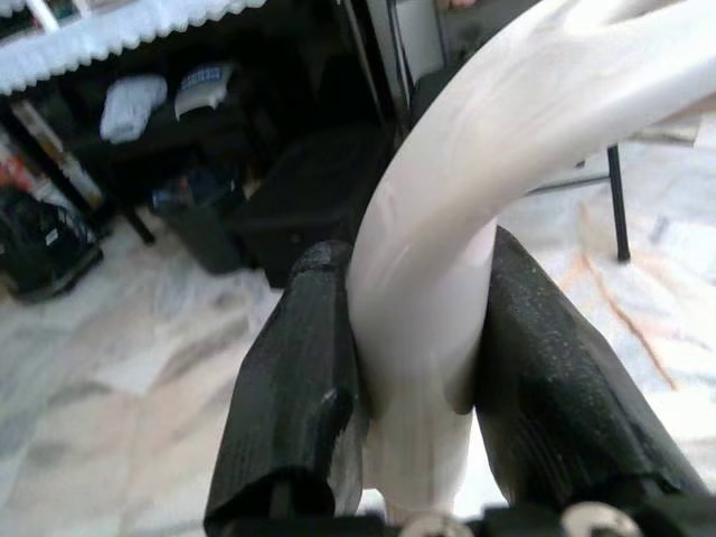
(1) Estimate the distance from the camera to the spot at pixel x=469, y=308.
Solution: 63 millimetres
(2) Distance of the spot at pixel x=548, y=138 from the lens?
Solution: 82 millimetres
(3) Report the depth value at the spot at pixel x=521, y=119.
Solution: 83 millimetres
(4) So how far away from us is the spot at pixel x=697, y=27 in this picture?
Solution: 68 millimetres
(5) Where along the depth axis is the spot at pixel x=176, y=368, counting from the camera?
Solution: 1125 millimetres
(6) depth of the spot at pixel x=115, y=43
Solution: 1250 millimetres
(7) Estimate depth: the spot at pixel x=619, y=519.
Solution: 67 millimetres
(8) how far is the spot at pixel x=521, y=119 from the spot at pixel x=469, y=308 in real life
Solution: 42 millimetres
